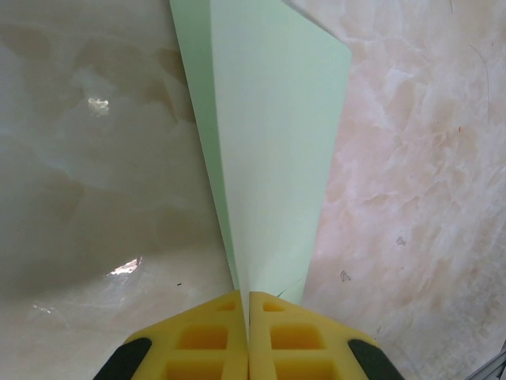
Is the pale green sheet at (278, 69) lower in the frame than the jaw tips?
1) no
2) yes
1)
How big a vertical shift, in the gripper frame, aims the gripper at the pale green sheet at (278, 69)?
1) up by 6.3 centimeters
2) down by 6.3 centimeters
1)
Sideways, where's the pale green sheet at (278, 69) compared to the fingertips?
right by 1.0 centimeters
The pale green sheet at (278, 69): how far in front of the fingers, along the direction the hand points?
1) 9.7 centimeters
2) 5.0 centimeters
2)
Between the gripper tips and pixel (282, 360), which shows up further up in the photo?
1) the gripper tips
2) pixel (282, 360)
1)
